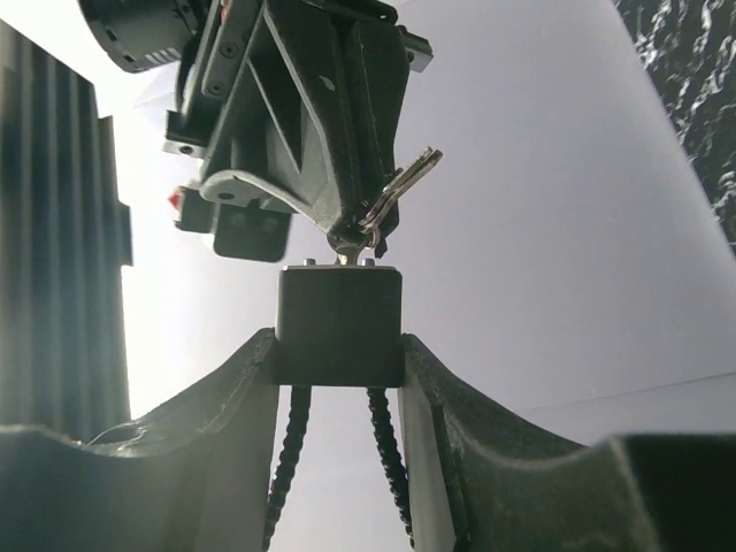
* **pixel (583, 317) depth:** 748 millimetres
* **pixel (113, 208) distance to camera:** 2761 millimetres
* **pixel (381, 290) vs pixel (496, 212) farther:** pixel (496, 212)
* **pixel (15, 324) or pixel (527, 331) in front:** pixel (527, 331)
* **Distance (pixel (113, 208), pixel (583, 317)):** 2717 millimetres
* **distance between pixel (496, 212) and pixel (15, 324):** 2019 millimetres
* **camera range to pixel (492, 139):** 850 millimetres
